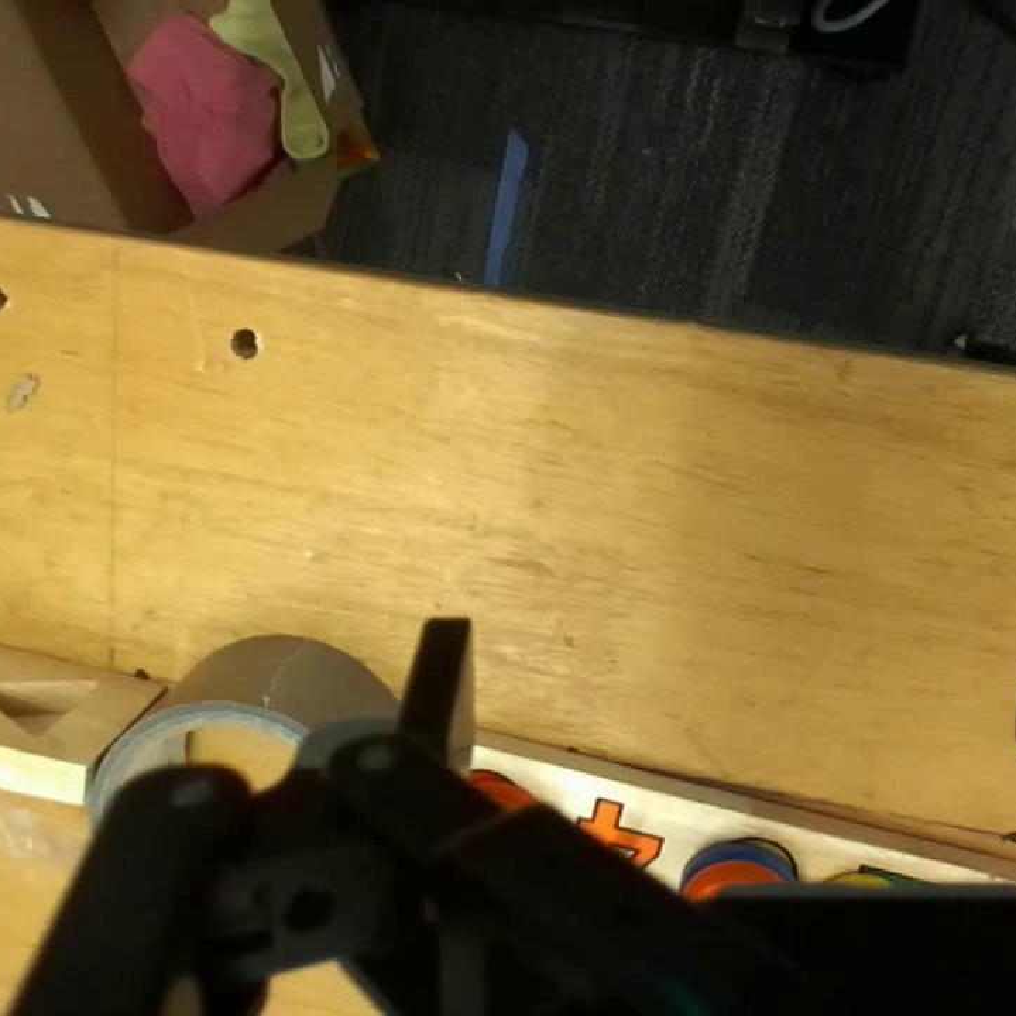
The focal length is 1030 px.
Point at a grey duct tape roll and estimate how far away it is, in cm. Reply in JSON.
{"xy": [278, 686], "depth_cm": 30.4}
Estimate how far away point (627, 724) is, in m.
0.34
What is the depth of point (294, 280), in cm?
30.5
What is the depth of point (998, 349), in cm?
115.9
